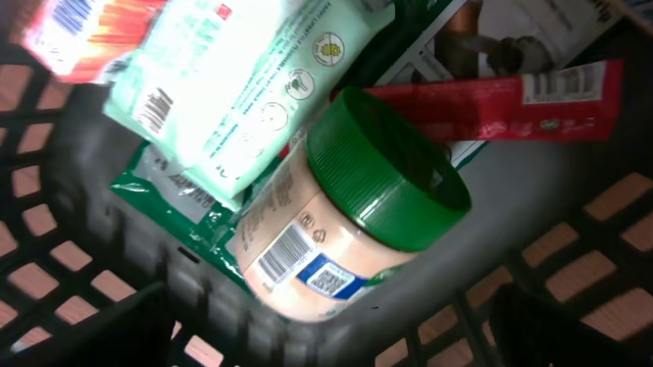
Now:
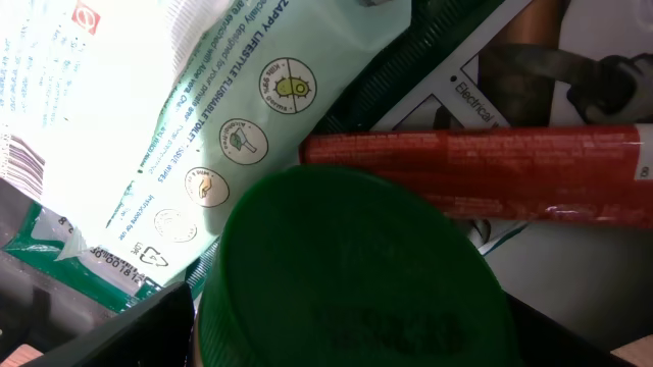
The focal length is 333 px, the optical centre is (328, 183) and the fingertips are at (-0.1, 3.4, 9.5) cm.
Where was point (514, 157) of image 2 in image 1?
[457, 94]
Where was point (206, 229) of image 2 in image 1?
[269, 148]
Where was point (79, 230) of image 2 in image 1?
[177, 157]
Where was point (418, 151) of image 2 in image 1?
[401, 95]
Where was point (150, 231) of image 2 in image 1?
[231, 150]
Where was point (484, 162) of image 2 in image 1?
[440, 99]
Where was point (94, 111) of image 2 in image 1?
[215, 66]
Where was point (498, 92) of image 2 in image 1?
[447, 59]
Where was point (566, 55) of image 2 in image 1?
[482, 37]
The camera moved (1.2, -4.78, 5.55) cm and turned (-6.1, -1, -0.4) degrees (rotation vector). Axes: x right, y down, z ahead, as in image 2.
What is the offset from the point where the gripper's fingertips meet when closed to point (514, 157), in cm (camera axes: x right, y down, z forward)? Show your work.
Match in image 1: (457, 94)
Lens distortion: small
Without the rotation = (457, 94) rotated by (6.1, 1, 0.4) degrees = (469, 55)
Parallax in y = 55 − 157 = -102 px
Pixels from centre = 55 − 183 = -128 px
Depth = (focal length × move down − pixels from centre × move ahead) ÷ parallax = (333 × (-4.78) − (-128) × 5.55) ÷ (-102) = (-1591.74 − (-710.4)) ÷ (-102) = -881.34 ÷ (-102) = 8.6 cm
Right of the camera = (x − centre x) × depth ÷ focal length = (514 − 328) × 8.6 ÷ 333 = 4.8 cm
Down from the camera = (y − centre y) × depth ÷ focal length = (157 − 183) × 8.6 ÷ 333 = -0.7 cm
From the fingertips = (right, down, depth) − fingertips = (4.8, -0.7, 8.6) − (-0.1, 3.4, 9.5) = (4.9, -4.1, -0.9) cm
Is that point where the fingertips would close? no
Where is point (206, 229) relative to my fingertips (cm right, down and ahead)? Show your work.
Match in image 1: (269, 148)
Lens distortion: small
Without the rotation = (269, 148) rotated by (6.1, 1, 0.4) degrees = (274, 111)
Parallax in y = 111 − 229 = -118 px
Pixels from centre = 111 − 183 = -72 px
Depth = (focal length × move down − pixels from centre × move ahead) ÷ parallax = (333 × (-4.78) − (-72) × 5.55) ÷ (-118) = (-1591.74 − (-399.6)) ÷ (-118) = -1192.14 ÷ (-118) = 10.1 cm
Right of the camera = (x − centre x) × depth ÷ focal length = (206 − 328) × 10.1 ÷ 333 = -3.7 cm
Down from the camera = (y − centre y) × depth ÷ focal length = (229 − 183) × 10.1 ÷ 333 = 1.4 cm
From the fingertips = (right, down, depth) − fingertips = (-3.7, 1.4, 10.1) − (-0.1, 3.4, 9.5) = (-3.6, -2.0, 0.6) cm
Is that point where the fingertips would close? maybe
